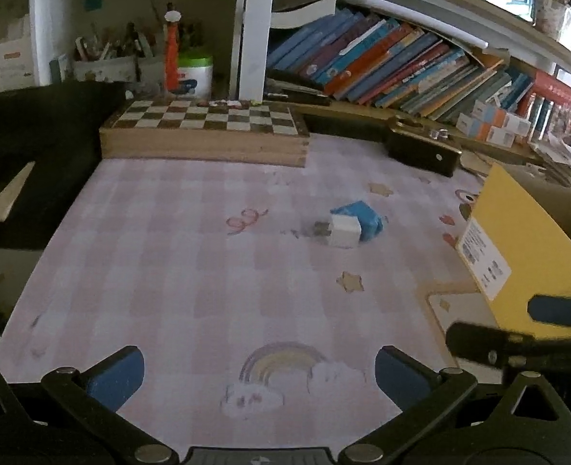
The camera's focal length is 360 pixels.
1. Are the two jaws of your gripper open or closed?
Open
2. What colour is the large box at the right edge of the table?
The large box is yellow.
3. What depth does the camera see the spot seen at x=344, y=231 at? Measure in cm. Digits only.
34.8
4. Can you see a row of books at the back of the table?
Yes, there is a row of books leaning along the back.
